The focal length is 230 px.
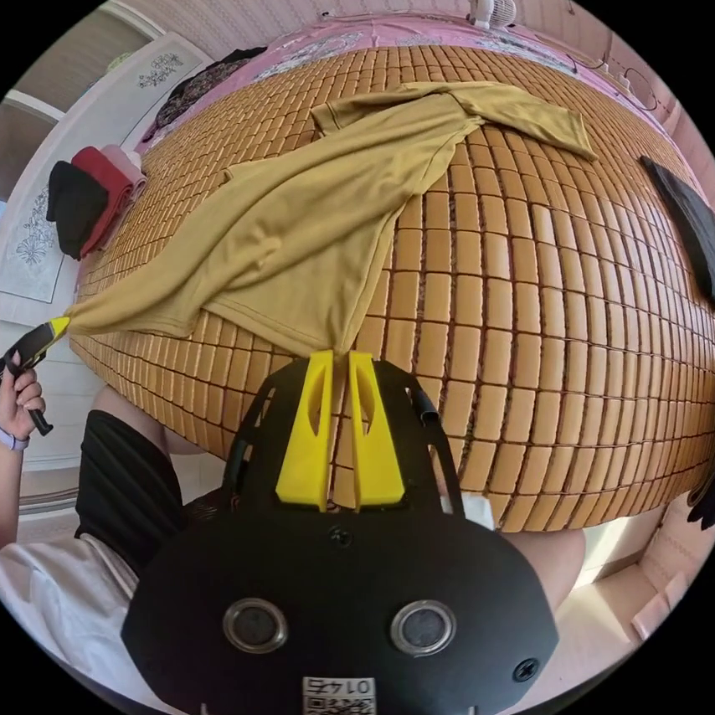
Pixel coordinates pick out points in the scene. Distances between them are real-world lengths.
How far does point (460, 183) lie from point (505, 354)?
0.450 feet

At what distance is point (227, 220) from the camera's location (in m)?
0.171

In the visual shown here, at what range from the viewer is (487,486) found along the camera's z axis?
0.129 m

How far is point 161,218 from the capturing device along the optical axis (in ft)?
0.834

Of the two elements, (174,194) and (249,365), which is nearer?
(249,365)

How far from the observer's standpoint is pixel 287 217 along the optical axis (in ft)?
0.549

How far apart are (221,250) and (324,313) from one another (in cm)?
12.1

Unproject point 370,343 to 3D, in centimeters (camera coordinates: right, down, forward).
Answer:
(0.9, -0.9, 15.7)

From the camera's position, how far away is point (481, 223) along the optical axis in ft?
0.467

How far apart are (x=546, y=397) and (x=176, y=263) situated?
336mm

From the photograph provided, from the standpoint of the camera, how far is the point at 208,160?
0.249m

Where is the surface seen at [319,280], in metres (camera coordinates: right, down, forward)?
(-0.028, -0.057, 0.168)

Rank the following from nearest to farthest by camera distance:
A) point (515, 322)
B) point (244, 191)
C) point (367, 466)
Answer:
point (367, 466) < point (515, 322) < point (244, 191)

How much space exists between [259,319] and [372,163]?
0.161 m

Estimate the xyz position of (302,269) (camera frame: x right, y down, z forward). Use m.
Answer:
(-0.043, -0.069, 0.173)

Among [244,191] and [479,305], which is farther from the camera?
[244,191]

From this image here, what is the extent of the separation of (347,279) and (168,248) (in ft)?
0.679

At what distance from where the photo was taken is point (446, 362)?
0.470ft

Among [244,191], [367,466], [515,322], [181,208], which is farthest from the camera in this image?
[181,208]

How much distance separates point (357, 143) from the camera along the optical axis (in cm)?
15.3

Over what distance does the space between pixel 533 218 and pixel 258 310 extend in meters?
0.235

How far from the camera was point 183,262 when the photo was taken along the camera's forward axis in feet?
0.595

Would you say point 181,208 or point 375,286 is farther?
point 181,208
